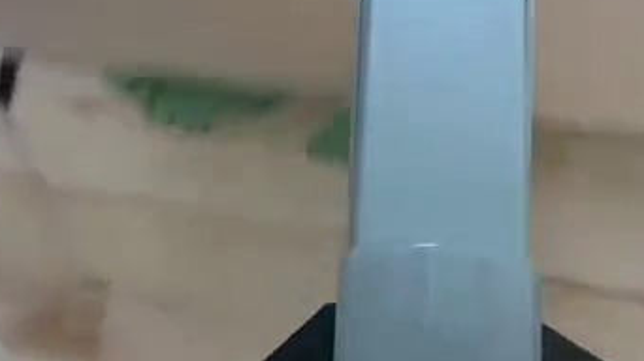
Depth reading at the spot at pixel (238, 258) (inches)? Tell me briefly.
Somewhere near 12 inches.
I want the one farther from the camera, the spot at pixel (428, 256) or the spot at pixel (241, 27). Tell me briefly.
It's the spot at pixel (241, 27).
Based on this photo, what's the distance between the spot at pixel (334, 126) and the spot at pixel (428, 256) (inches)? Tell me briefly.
I get 9 inches.
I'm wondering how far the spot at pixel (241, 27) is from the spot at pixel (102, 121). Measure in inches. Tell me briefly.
About 4 inches, straight-line.
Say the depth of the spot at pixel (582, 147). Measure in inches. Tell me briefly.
Maybe 11 inches.
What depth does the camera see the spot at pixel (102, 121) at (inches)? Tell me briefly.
13 inches, roughly.
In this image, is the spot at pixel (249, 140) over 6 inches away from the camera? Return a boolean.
True
